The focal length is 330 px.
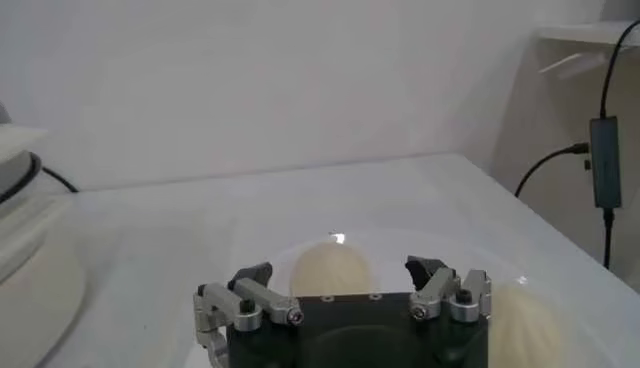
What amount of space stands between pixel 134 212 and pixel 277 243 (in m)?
0.247

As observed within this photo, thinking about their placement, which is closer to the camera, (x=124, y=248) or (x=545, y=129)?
(x=124, y=248)

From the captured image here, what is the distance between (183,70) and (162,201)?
8.14 inches

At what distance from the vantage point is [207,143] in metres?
0.556

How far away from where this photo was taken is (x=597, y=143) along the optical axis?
0.429 meters

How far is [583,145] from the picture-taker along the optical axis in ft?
1.495

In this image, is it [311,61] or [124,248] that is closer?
[124,248]

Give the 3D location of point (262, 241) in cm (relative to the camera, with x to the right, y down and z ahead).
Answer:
(-7.9, 6.9, 42.7)

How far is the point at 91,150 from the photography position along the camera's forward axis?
20.95 inches

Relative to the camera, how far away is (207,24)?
1.551 ft

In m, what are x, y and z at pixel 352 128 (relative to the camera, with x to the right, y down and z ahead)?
(0.051, -0.105, 0.586)

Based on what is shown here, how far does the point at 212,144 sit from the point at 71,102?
20.9cm

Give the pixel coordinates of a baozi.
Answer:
[332,268]

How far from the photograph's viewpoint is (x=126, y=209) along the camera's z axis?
1.688 ft

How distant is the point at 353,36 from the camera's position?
513 millimetres

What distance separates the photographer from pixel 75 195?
561 millimetres

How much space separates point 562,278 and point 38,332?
1.670 ft

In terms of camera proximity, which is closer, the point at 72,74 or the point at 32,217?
the point at 32,217
